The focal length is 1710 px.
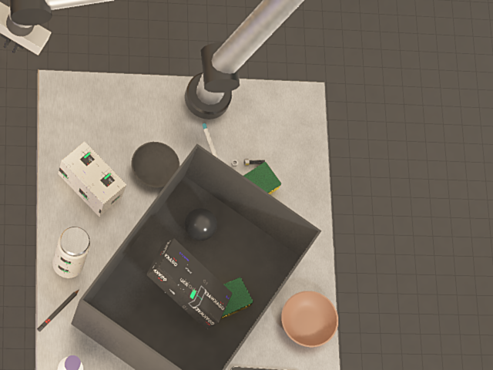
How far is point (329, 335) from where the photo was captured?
344.9 cm

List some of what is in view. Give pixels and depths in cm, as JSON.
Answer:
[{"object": "box", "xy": [189, 284], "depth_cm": 332.6}]

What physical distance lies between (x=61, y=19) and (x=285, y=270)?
3.921 feet

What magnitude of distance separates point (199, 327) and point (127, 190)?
0.322 meters

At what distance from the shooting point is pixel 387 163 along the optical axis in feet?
14.470

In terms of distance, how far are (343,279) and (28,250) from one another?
2.577ft

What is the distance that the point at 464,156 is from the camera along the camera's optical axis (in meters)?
4.459

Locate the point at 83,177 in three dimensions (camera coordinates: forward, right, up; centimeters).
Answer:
(340.6, -32.4, 1.5)

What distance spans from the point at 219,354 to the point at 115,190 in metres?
0.388

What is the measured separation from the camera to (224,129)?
3584 mm

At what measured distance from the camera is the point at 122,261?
3.440 metres

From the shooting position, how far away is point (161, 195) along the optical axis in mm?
3334

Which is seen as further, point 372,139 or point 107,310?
point 372,139

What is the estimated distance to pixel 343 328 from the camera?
13.893 feet

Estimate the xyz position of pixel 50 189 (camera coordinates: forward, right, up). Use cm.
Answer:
(346.7, -39.7, -0.9)

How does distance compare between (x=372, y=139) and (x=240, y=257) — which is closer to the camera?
(x=240, y=257)

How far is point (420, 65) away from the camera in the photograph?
14.852 feet
